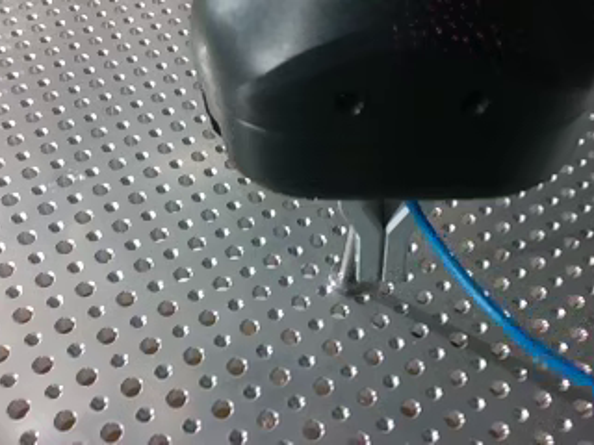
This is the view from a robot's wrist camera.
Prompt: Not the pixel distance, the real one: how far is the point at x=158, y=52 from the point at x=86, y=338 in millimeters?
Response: 212 millimetres.

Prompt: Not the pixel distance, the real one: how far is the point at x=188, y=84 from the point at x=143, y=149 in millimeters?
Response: 63 millimetres.

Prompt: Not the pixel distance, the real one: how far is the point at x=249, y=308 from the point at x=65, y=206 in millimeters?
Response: 114 millimetres.

